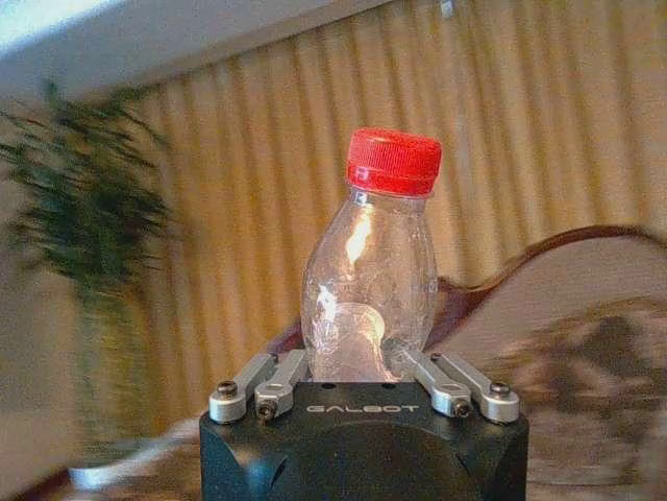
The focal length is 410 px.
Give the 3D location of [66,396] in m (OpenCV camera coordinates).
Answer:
(-1.421, 0.770, 2.182)

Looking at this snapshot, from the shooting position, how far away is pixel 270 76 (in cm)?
205.4

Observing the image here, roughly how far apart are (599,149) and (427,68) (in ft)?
2.569

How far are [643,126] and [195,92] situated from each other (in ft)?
6.800

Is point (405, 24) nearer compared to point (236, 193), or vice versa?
point (405, 24)

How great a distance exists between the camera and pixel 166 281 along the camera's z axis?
7.345ft

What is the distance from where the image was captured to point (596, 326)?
1.053 metres

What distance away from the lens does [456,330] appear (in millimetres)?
1344

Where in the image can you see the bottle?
[370, 270]

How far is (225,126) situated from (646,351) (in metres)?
1.974

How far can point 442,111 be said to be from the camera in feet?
5.829

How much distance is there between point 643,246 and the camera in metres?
1.151

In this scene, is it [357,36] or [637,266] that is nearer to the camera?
[637,266]

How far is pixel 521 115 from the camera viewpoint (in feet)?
5.585

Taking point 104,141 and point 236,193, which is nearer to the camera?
point 104,141

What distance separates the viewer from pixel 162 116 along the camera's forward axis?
223.3 centimetres

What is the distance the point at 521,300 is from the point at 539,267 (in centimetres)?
11.4

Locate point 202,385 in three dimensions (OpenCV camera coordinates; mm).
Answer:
(-696, 726, 2234)
